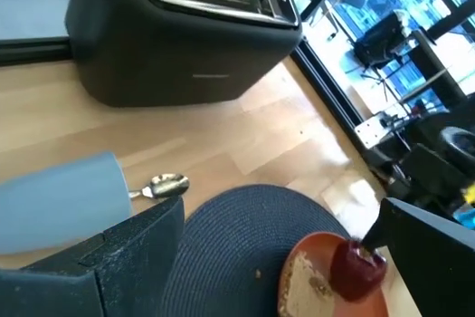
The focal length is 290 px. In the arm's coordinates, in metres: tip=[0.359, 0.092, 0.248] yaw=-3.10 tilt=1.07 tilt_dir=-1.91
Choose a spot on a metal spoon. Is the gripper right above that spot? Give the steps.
Metal spoon: pixel (168, 185)
Going straight down, the gripper lands at: (118, 298)
Offset right in the image ≈ 0.022 m
Offset up in the image ≈ 0.123 m
Image right, in the arm's axes = (cos(yaw), sin(yaw)) = (cos(-3.10), sin(-3.10)) = (-0.999, -0.042)
Image up, in the arm's axes = (-sin(yaw), cos(yaw)) = (0.042, -0.999)
Move = offset right × image right + offset up × image up = 0.022 × (-0.999, -0.042) + 0.123 × (0.042, -0.999) = (-0.017, -0.124) m
Goal = tip + move = (0.359, 0.092) + (-0.017, -0.124) = (0.342, -0.032) m
Length of the move = √((-0.017)² + (-0.124)²) = 0.125 m
Lined up (within 0.02 m)? 0.125 ≥ 0.02, so no
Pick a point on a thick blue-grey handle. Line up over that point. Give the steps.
Thick blue-grey handle: pixel (52, 204)
Going straight down, the gripper lands at: (118, 298)
Offset right in the image ≈ -0.080 m
Offset up in the image ≈ 0.054 m
Image right, in the arm's axes = (cos(yaw), sin(yaw)) = (cos(-3.10), sin(-3.10)) = (-0.999, -0.042)
Image up, in the arm's axes = (-sin(yaw), cos(yaw)) = (0.042, -0.999)
Move = offset right × image right + offset up × image up = -0.080 × (-0.999, -0.042) + 0.054 × (0.042, -0.999) = (0.082, -0.051) m
Goal = tip + move = (0.359, 0.092) + (0.082, -0.051) = (0.441, 0.041) m
Length of the move = √(0.082² + (-0.051)²) = 0.097 m
Lined up to begin with (within 0.02 m)? 0.097 ≥ 0.02, so no
